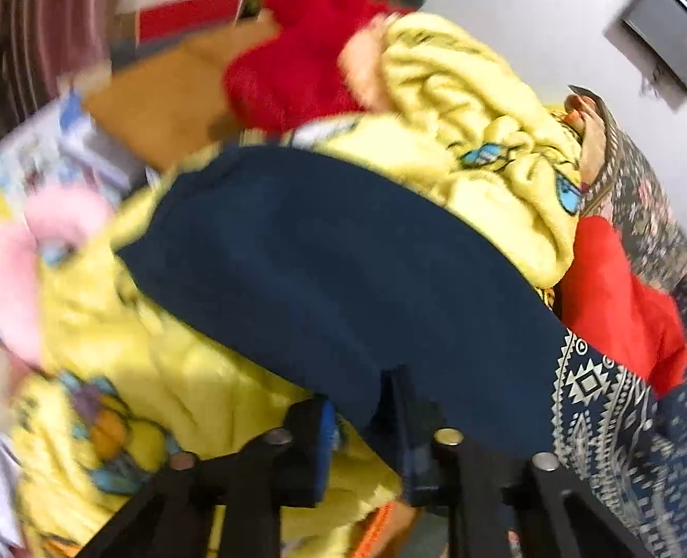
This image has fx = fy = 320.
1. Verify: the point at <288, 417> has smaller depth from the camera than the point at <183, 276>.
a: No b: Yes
b: Yes
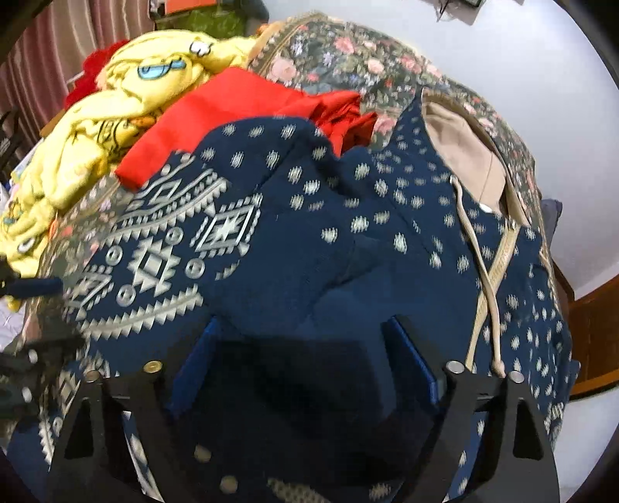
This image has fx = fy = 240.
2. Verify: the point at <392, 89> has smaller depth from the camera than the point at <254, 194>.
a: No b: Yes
a: No
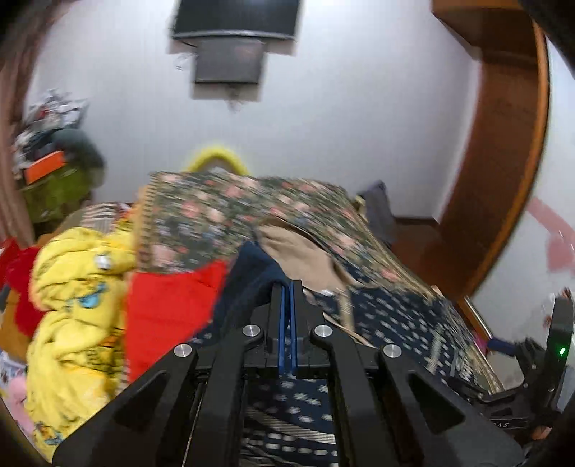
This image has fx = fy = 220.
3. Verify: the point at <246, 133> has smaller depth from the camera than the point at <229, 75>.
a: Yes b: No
b: No
